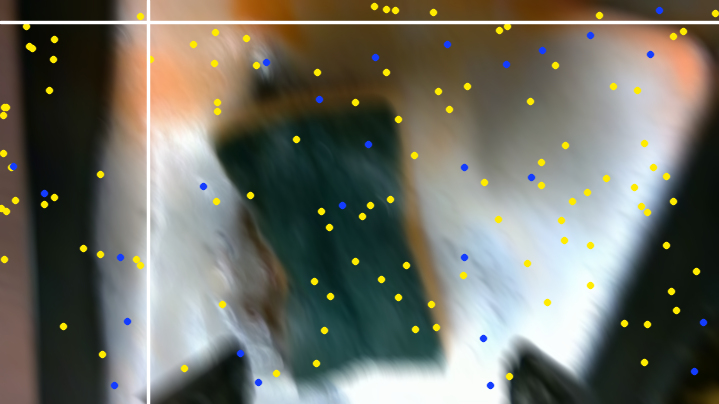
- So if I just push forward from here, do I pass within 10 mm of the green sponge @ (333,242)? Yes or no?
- No
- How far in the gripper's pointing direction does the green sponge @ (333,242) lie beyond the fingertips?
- Around 31 mm
